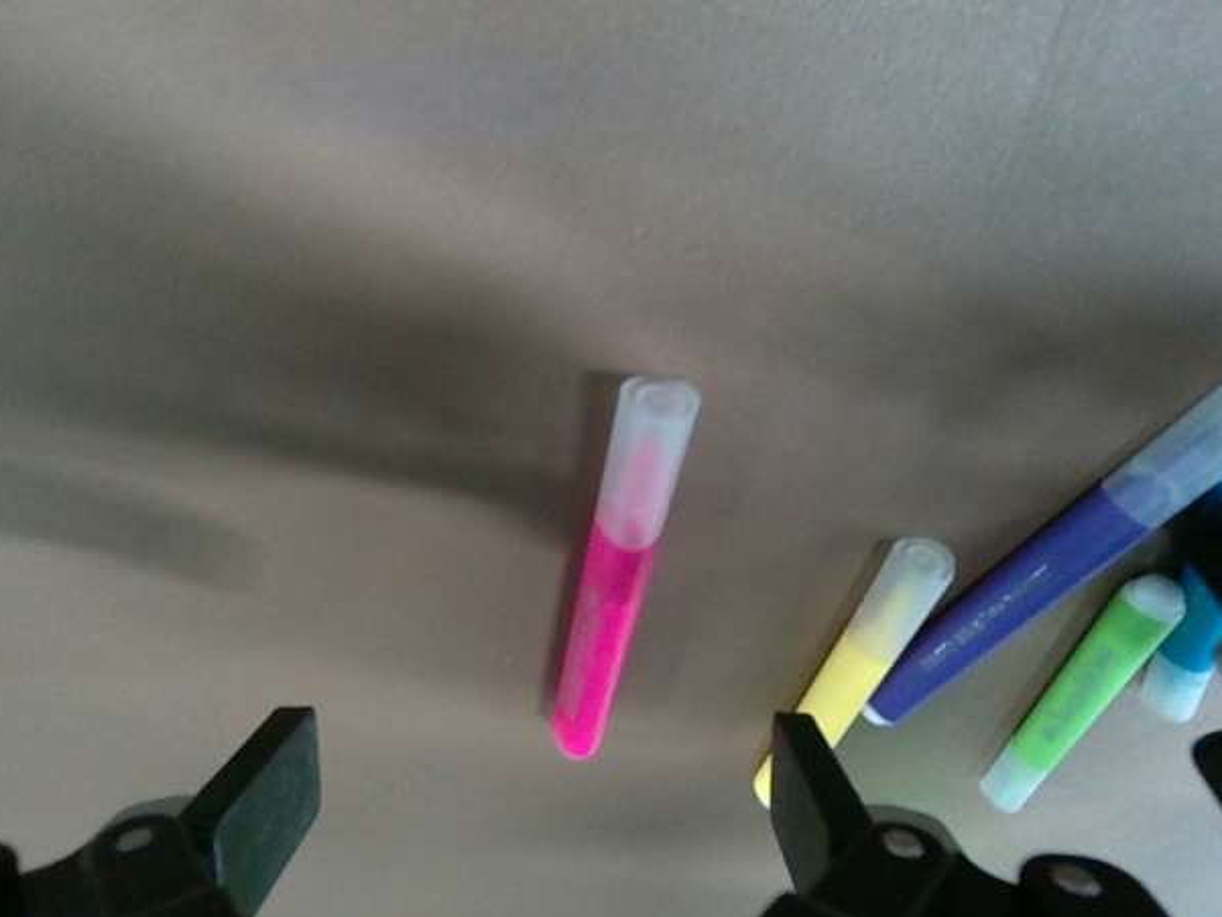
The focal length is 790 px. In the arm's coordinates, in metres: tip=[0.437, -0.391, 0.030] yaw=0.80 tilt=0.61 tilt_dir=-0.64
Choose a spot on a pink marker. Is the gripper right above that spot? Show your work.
Pink marker: pixel (613, 584)
Where the gripper would land: (535, 613)
Offset right in the picture: about 0.017 m
Offset up in the picture: about 0.021 m
Picture right, in the arm's axes = (cos(yaw), sin(yaw)) = (cos(0.80), sin(0.80)) = (0.697, 0.717)
Picture up, in the arm's axes = (-sin(yaw), cos(yaw)) = (-0.717, 0.697)
Move = offset right * picture right + offset up * picture up = 0.017 * (0.697, 0.717) + 0.021 * (-0.717, 0.697) = (-0.003, 0.027) m
New position = tip + move = (0.437, -0.391) + (-0.003, 0.027) = (0.434, -0.364) m
Length of the move = sqrt((-0.003)^2 + 0.027^2) = 0.027 m
Lined up (within 0.02 m)? 0.027 >= 0.02, so no
